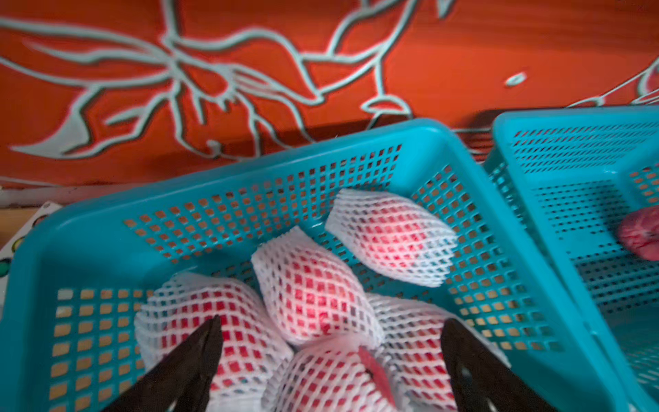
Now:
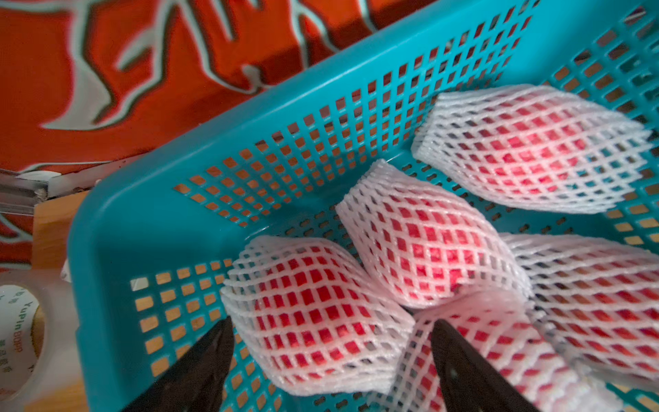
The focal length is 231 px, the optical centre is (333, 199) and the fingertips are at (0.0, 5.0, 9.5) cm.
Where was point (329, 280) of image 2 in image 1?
[229, 310]
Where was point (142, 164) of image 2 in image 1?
[104, 201]
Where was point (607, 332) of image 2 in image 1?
[420, 370]
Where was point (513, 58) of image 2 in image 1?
[394, 175]
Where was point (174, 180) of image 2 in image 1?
[126, 215]
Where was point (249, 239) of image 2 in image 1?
[176, 274]
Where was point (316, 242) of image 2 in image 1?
[230, 282]
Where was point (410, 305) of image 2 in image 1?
[291, 339]
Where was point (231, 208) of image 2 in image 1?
[166, 245]
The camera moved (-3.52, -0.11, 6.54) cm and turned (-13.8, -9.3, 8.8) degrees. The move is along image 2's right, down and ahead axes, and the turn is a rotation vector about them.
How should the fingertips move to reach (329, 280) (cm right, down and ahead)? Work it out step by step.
Same point in image 1: (229, 310)
Lens distortion: small
With the camera's turn undone = (229, 310) rotated by (13.8, 9.3, -8.8) degrees = (289, 254)
Disparity in x = 289 - 329 = -40 px
Pixels from centre = 289 - 333 = -44 px
Depth = (focal length * move right - pixels from centre * move ahead) / disparity = (231 * (-3.52) - (-44) * 6.54) / (-40) = (-813.12 - (-287.76)) / (-40) = -525.36 / (-40) = 13.1 cm
Right of the camera ≈ -0.2 cm
Down from the camera ≈ 4.3 cm
From the fingertips = (right, down, depth) - fingertips = (-0.2, 4.3, 13.1) - (0.0, 5.0, 9.5) = (-0.2, -0.7, 3.6) cm
Would the fingertips close on that exact spot? no
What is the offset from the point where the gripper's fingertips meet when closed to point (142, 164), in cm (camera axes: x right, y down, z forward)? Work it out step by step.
Same point in image 1: (104, 201)
Lens distortion: small
With the camera's turn undone = (104, 201) rotated by (13.8, 9.3, -8.8) degrees = (165, 177)
Disparity in x = 165 - 142 = 23 px
Pixels from centre = 165 - 333 = -168 px
Depth = (focal length * move right - pixels from centre * move ahead) / disparity = (231 * (-3.52) - (-168) * 6.54) / 23 = (-813.12 - (-1098.72)) / 23 = 285.6 / 23 = 12.4 cm
Right of the camera ≈ -10.3 cm
Down from the camera ≈ -1.7 cm
From the fingertips = (right, down, depth) - fingertips = (-10.3, -1.7, 12.4) - (0.0, 5.0, 9.5) = (-10.3, -6.7, 2.9) cm
Would the fingertips close on that exact spot? no
